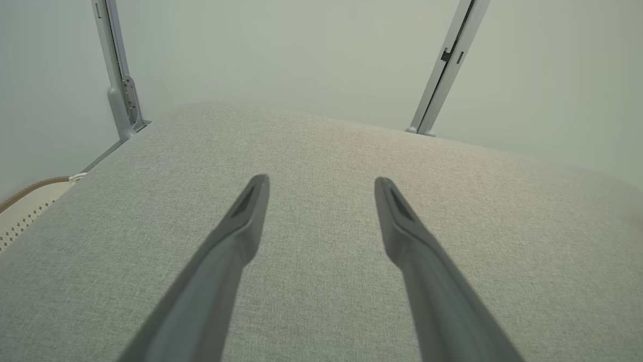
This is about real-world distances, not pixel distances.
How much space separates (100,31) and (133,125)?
293mm

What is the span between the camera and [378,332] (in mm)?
230

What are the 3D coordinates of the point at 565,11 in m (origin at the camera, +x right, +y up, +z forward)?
(0.663, 0.460, 0.674)

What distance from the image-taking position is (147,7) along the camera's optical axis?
2.340 ft

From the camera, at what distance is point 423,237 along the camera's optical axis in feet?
0.253

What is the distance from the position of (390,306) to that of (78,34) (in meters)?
0.864

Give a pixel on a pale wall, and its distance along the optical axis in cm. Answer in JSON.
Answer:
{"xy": [292, 39], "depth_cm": 75.5}

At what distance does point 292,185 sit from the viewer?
1.110 feet

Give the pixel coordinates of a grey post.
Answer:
(116, 66)

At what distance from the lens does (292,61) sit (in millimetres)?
794

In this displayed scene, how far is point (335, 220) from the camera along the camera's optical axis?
305 millimetres

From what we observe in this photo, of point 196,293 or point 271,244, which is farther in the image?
point 271,244

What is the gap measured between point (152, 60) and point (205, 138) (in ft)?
2.089

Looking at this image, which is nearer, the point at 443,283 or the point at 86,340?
the point at 443,283

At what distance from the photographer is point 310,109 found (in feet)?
2.895

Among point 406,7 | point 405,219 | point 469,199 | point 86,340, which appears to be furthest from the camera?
point 406,7

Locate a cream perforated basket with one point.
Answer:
(5, 223)

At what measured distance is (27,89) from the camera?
48.3cm

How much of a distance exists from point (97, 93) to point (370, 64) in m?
0.783

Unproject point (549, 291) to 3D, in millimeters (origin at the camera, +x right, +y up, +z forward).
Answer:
(246, -119, 284)
